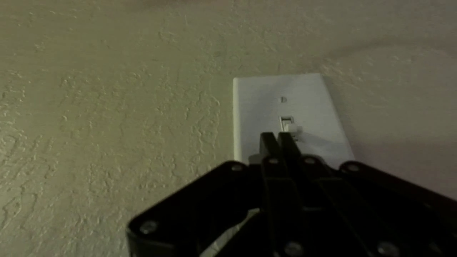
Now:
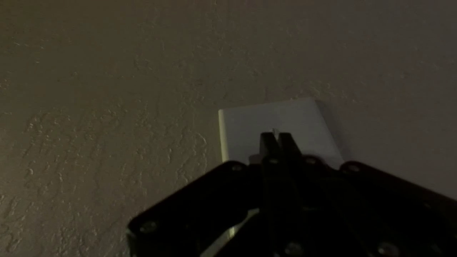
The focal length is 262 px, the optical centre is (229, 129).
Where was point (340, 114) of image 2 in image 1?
[345, 89]
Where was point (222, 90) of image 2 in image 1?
[238, 62]
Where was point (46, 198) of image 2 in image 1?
[78, 140]
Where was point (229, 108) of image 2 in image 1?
[244, 78]
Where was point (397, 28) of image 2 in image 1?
[411, 17]
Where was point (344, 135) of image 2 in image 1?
[347, 106]
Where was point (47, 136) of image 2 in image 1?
[79, 91]
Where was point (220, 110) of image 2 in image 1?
[235, 79]
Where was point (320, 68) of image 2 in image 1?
[332, 49]
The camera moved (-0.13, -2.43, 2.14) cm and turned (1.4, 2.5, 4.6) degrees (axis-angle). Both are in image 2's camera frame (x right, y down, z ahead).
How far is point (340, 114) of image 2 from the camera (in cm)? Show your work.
In image 1: (345, 89)
Lens distortion: small
Corrected for the turn = (345, 89) rotated by (-1.4, -2.5, -4.6) degrees = (328, 88)
Disparity in y = 88 - 114 = -26 px
Pixels from centre = 88 - 129 = -41 px
Depth = (focal length · move down - pixels from centre · move ahead) / disparity = (262 · (-2.43) - (-41) · 2.14) / (-26) = (-636.66 - (-87.74)) / (-26) = -548.92 / (-26) = 21.1 cm
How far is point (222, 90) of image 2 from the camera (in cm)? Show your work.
In image 1: (238, 62)
Lens distortion: small
Corrected for the turn = (238, 62) rotated by (-1.4, -2.5, -4.6) degrees = (221, 69)
Disparity in y = 69 - 90 = -21 px
Pixels from centre = 69 - 129 = -60 px
Depth = (focal length · move down - pixels from centre · move ahead) / disparity = (262 · (-2.43) - (-60) · 2.14) / (-21) = (-636.66 - (-128.4)) / (-21) = -508.26 / (-21) = 24.2 cm
